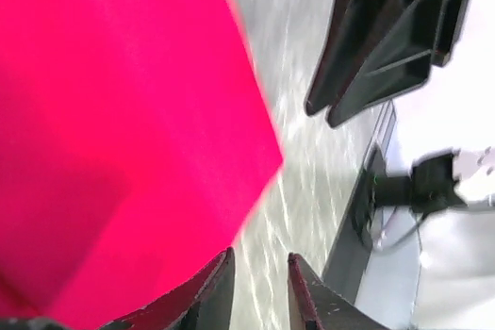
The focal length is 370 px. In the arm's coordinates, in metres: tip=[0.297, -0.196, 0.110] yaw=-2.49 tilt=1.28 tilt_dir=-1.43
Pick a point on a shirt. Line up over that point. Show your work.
Shirt: at (97, 129)
Spot straight below the gripper: (125, 257)
Error right in the picture ≈ -0.024 m
Error up in the picture ≈ 0.061 m
Picture right, in the arm's axes = (cos(yaw), sin(yaw)) = (cos(-2.49), sin(-2.49)) = (-0.795, -0.606)
Picture up, in the arm's axes = (-sin(yaw), cos(yaw)) = (0.606, -0.795)
Move = error right * picture right + error up * picture up = -0.024 * (-0.795, -0.606) + 0.061 * (0.606, -0.795) = (0.056, -0.034) m
Goal = tip + move = (0.297, -0.196) + (0.056, -0.034) = (0.353, -0.230) m
Distance to move = sqrt(0.056^2 + (-0.034)^2) = 0.066 m
Lined up before moving (within 0.02 m)? 0.066 >= 0.02, so no
